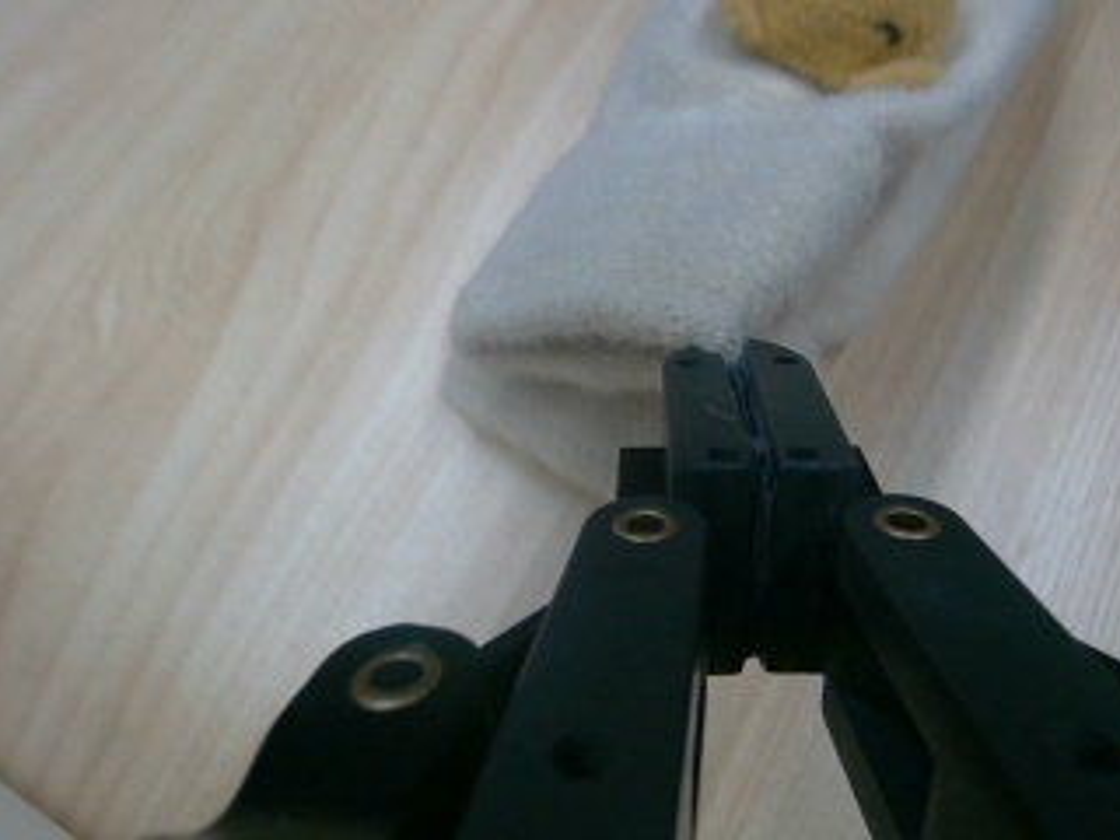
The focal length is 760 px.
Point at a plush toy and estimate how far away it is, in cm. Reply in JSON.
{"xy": [855, 43], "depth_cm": 16.5}
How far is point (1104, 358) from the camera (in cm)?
17.5
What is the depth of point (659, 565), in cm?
7.0
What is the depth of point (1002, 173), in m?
0.195
